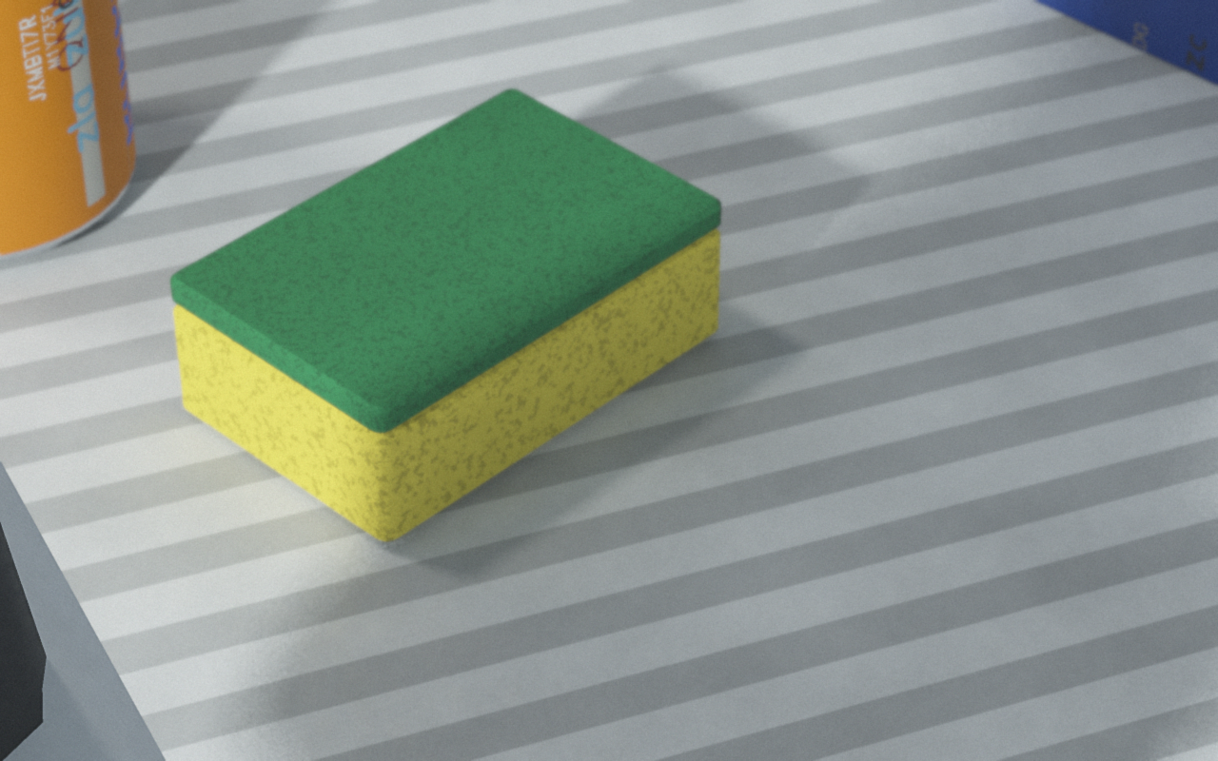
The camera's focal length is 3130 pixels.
**What is the distance between the camera and the sponge at (446, 309)? (in mm) Digits only.**
559

**camera to point (646, 208) distance pls
(in mm) Digits only.**
583

**Report the depth value at point (489, 466). (in mm) Digits only.**
567

**Which has the larger depth value, point (172, 671) or point (324, 120)?**
point (324, 120)

